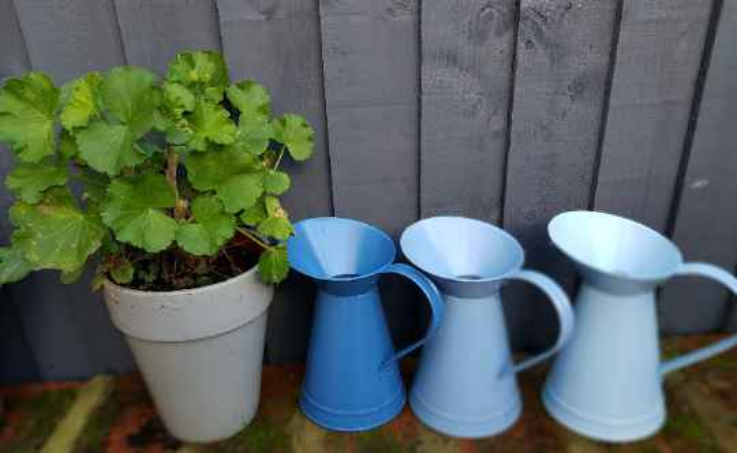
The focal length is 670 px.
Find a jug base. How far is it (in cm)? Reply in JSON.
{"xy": [602, 423], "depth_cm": 59.4}
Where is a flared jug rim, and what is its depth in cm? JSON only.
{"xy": [640, 229], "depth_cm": 62.6}
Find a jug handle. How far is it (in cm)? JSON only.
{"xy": [430, 298], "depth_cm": 60.2}
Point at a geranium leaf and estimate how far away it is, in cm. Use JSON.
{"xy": [56, 229], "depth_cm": 56.4}
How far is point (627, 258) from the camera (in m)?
0.626
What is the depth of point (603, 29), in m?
0.637
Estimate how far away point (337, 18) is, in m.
0.626
